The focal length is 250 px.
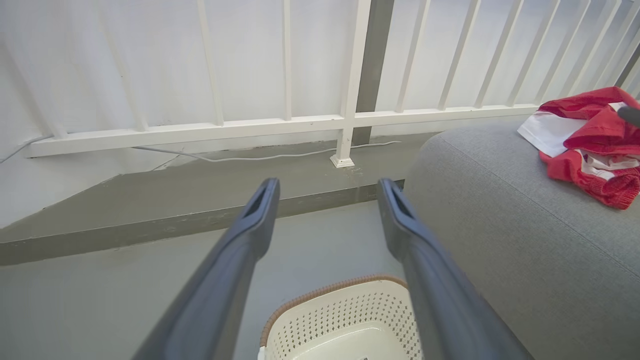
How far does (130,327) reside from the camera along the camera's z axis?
48.2 centimetres

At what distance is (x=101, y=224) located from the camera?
1.947 feet

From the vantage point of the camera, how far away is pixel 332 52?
2.961 feet

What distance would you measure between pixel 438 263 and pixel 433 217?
56.5cm

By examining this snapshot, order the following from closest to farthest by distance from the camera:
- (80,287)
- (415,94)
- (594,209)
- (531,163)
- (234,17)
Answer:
(594,209) < (531,163) < (80,287) < (234,17) < (415,94)

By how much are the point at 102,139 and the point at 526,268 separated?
0.94 m

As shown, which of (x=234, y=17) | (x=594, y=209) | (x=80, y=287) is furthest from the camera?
(x=234, y=17)

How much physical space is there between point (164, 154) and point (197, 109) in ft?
0.64

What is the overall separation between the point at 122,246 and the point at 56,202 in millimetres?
235

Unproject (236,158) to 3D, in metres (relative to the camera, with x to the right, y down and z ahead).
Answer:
(-0.302, -0.051, 0.883)

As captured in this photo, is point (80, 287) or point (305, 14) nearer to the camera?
point (80, 287)

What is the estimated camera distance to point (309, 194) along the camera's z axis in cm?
74.6

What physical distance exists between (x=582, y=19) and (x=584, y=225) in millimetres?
1295

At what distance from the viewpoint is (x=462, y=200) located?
0.49 meters

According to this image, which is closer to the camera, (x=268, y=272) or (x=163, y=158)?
(x=268, y=272)

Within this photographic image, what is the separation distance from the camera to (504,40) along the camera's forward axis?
844mm

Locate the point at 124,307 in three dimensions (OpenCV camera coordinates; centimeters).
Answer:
(-42.9, 29.6, 51.2)

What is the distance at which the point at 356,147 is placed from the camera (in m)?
1.01

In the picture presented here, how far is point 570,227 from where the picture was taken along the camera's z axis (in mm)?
351

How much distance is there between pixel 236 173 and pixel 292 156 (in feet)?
0.70

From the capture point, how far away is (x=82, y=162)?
0.66m

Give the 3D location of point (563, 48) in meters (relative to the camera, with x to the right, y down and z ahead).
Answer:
(1.088, -0.554, 1.035)
